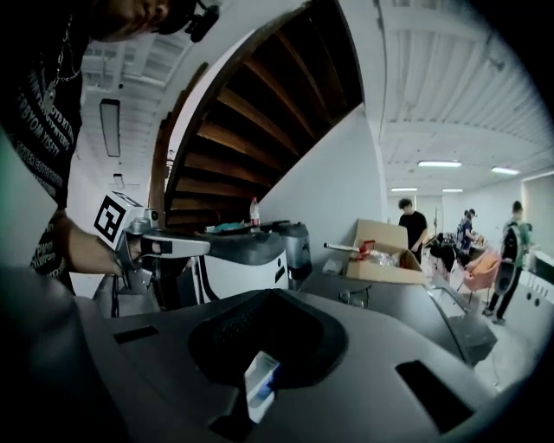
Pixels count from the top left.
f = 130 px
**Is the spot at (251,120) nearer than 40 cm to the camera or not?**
Nope.

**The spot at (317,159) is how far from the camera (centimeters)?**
Roughly 150 cm.

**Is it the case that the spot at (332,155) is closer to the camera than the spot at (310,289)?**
Nope.

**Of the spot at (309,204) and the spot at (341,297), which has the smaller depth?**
The spot at (341,297).

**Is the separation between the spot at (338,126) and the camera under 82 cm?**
Nope.

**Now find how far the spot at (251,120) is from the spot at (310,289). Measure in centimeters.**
Roughly 119 cm.

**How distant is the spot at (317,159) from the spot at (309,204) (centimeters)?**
Roughly 58 cm.

